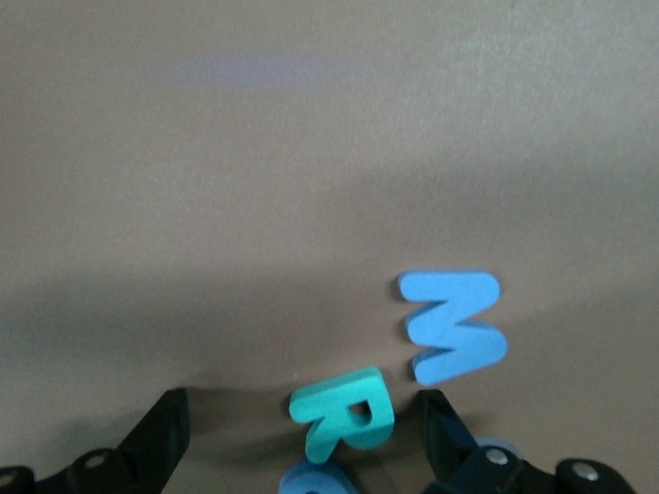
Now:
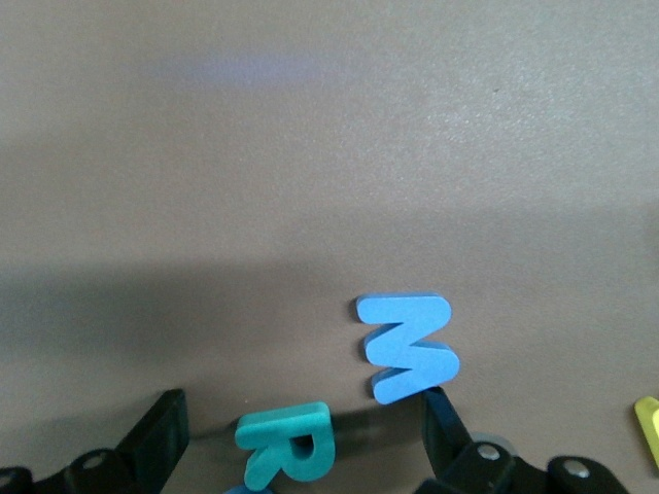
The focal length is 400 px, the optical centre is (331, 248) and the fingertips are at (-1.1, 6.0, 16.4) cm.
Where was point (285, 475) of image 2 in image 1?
[346, 445]
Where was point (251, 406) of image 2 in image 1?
[301, 379]
